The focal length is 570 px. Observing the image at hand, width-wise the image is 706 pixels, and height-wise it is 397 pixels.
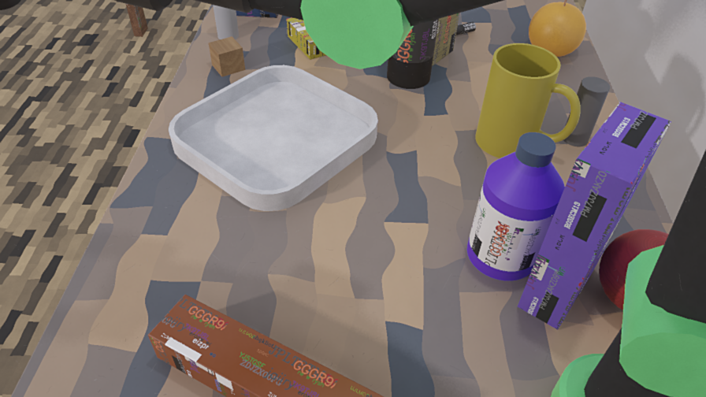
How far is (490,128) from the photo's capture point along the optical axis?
0.657 metres

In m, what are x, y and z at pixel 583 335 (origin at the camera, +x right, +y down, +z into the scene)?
(0.204, 0.122, 0.507)

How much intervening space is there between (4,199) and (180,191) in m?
1.612

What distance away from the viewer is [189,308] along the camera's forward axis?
1.553 ft

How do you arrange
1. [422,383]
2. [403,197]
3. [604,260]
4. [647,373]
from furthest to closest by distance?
1. [403,197]
2. [604,260]
3. [422,383]
4. [647,373]

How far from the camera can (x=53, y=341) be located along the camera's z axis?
490mm

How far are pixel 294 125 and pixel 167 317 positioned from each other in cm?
31.0

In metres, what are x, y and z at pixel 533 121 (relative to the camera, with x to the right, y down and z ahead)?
(0.200, -0.085, 0.637)

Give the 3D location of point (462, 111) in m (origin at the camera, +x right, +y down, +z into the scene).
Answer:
(0.140, -0.112, 0.737)

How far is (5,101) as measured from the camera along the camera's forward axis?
7.511 ft

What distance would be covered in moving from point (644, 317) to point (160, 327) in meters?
0.349

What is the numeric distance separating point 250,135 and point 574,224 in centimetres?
39.7

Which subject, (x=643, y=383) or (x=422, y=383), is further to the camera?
(x=422, y=383)

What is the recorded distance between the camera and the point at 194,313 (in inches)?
18.52

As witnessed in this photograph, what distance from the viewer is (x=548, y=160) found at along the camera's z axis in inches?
18.40

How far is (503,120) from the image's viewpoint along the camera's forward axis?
63.9 centimetres

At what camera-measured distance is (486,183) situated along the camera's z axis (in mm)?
500

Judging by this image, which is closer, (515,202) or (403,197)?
(515,202)

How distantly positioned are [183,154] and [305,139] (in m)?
0.141

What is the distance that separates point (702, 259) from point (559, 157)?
40.1cm

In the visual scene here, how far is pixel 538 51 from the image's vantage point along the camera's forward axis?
25.22 inches

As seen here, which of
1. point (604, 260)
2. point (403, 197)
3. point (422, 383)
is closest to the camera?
point (422, 383)

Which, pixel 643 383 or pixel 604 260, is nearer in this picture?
pixel 643 383
